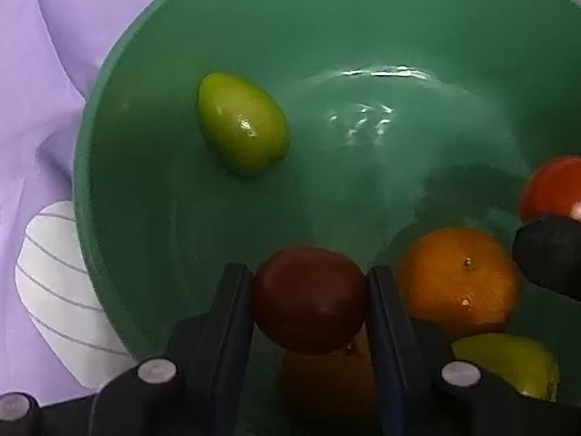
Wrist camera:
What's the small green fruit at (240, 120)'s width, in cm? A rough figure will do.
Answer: 3 cm
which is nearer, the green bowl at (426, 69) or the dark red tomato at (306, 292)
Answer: the dark red tomato
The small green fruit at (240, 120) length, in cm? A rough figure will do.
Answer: 5 cm
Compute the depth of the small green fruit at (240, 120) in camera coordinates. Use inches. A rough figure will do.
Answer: 8 in
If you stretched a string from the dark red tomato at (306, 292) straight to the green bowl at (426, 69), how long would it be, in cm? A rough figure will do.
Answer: 16 cm
